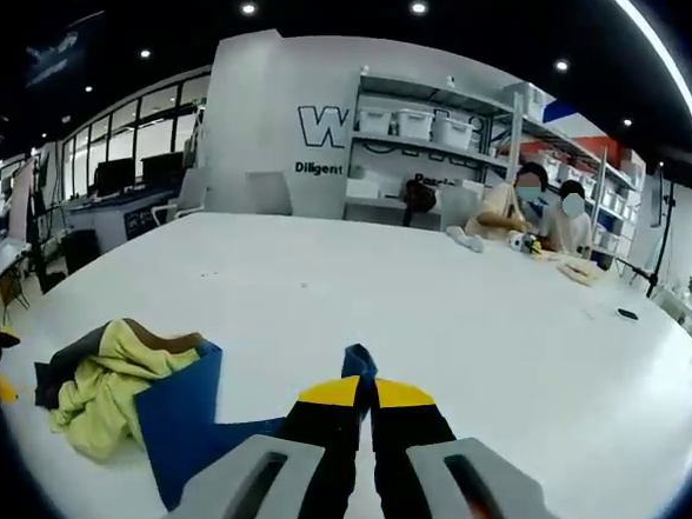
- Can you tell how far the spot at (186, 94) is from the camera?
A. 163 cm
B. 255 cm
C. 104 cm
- B
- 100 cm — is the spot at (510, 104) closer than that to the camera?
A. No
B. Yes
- A
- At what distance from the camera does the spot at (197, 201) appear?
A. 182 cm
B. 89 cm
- A
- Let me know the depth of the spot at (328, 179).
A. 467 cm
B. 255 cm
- B
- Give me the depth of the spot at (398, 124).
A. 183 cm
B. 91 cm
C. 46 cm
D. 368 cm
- A
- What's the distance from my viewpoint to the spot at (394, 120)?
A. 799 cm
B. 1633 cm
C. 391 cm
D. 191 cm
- D
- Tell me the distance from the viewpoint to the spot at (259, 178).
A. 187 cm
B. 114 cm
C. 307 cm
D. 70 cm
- A
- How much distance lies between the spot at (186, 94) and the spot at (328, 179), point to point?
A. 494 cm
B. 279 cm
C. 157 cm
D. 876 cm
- B
